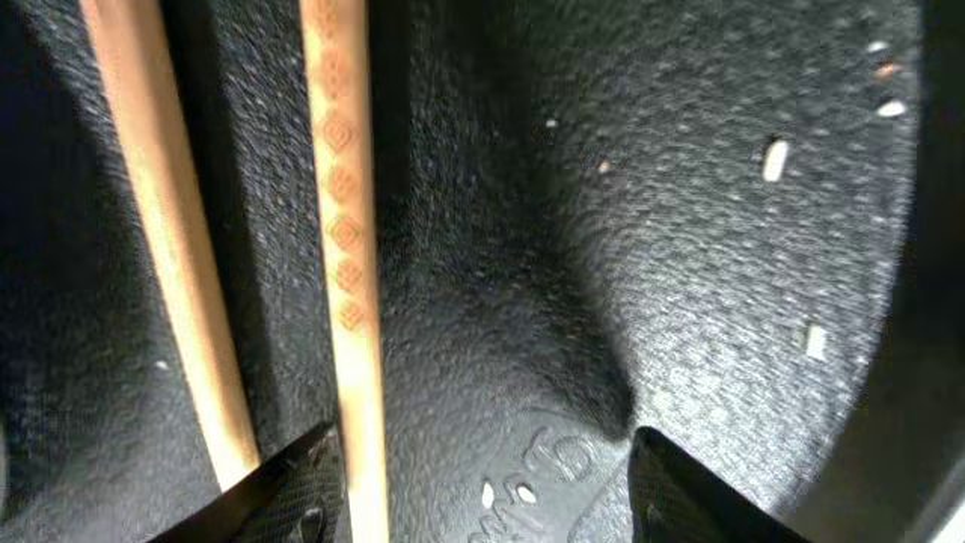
Q1. Relative to the chopsticks at pixel (346, 227), tell me if the round black tray at pixel (680, 227) is right or left in the image.
A1. Right.

Q2. Which vertical image direction gets the gripper out of the way of the chopsticks at pixel (346, 227)?
A2. Down.

